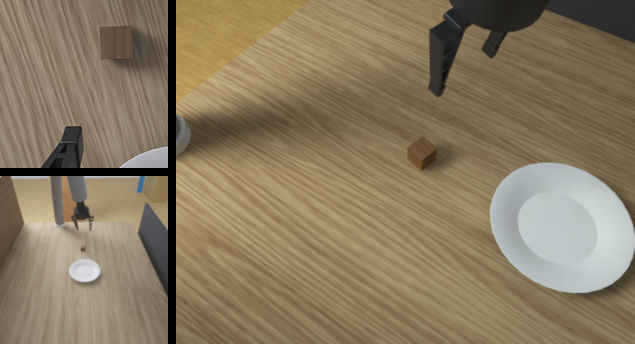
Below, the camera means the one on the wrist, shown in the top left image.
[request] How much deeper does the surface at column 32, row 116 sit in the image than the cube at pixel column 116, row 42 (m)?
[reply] 0.053 m.
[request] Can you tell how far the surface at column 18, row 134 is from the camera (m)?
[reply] 0.375 m or so.
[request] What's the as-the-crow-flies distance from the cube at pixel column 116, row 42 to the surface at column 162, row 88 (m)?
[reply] About 0.076 m apart.
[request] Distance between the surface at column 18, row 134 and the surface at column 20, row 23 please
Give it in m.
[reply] approx 0.117 m
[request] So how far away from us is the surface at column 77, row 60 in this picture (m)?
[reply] It's about 0.354 m away.
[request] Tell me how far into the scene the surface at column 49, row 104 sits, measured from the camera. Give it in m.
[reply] I'd estimate 0.366 m.
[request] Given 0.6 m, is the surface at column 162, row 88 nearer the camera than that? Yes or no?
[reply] Yes
